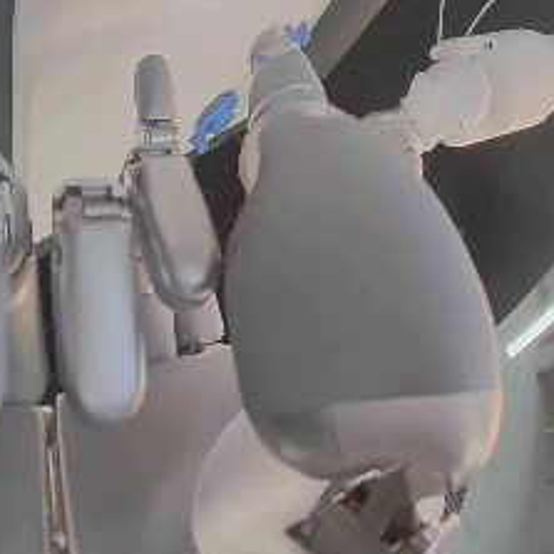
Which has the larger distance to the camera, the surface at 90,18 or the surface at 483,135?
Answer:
That's the surface at 483,135.
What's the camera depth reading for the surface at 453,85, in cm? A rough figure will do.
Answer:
The depth is 37 centimetres.
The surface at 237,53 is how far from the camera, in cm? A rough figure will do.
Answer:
I'd say 29 centimetres.
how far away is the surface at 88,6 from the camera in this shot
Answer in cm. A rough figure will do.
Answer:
12 centimetres or so.
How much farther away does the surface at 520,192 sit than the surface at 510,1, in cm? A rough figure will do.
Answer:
Around 29 centimetres, I think.
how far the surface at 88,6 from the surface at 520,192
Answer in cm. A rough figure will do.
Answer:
I get 105 centimetres.
